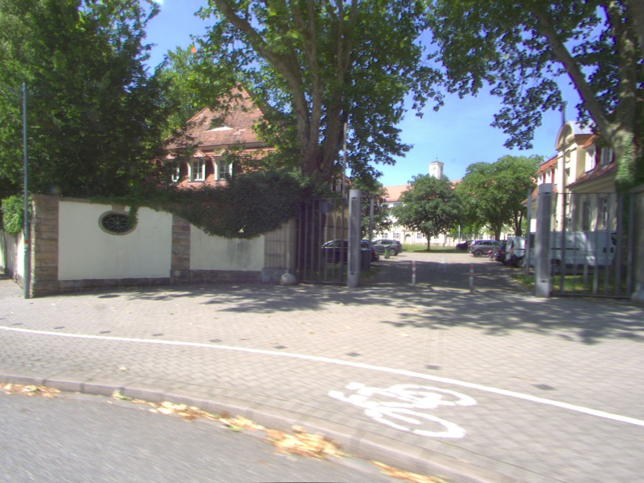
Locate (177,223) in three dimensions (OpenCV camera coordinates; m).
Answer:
(-4.90, -0.59, 13.14)

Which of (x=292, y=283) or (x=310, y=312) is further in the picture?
(x=292, y=283)

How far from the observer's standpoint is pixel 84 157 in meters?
13.5

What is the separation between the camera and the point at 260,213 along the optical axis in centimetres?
1314

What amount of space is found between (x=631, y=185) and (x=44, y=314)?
16646mm

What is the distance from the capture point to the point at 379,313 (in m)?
8.31

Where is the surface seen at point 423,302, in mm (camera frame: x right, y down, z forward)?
(2449, 1440, 9749)

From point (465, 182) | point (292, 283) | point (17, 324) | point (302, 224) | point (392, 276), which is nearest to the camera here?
point (17, 324)

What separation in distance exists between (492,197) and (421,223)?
1206 cm

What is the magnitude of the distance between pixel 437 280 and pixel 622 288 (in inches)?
223

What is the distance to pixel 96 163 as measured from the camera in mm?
13609

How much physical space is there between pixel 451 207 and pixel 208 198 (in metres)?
41.9

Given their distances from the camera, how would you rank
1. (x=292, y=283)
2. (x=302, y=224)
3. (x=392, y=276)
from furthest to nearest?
(x=392, y=276) → (x=302, y=224) → (x=292, y=283)

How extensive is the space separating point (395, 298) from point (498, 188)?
50262 millimetres

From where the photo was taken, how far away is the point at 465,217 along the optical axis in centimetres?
5164

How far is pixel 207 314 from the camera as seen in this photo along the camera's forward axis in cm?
790

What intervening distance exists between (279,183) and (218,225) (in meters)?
2.59

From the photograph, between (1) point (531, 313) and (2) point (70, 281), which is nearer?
(1) point (531, 313)

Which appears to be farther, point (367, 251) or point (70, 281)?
point (367, 251)

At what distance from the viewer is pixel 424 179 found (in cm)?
5229

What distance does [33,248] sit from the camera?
11.1 meters

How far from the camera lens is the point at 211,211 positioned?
1330 cm

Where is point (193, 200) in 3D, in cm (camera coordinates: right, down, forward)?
(-442, -136, 1334)
